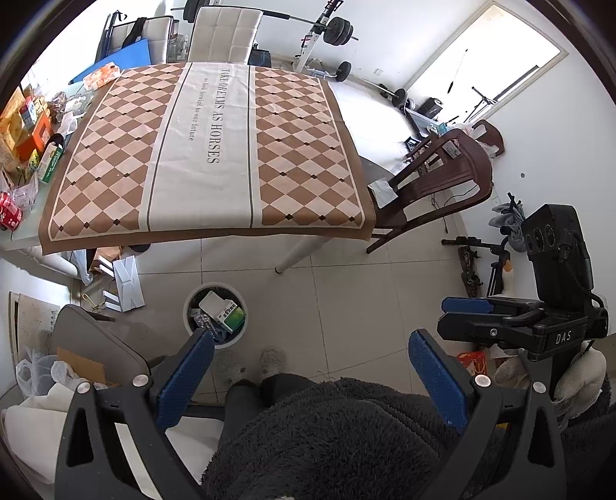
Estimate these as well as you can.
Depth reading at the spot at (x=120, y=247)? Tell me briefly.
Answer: About 88.2 cm from the camera.
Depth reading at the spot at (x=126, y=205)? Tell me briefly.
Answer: About 37.1 cm from the camera.
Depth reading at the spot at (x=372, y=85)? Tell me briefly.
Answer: About 238.1 cm from the camera.
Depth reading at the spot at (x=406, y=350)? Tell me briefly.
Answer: About 138.8 cm from the camera.
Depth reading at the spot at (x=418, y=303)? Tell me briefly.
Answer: About 155.2 cm from the camera.
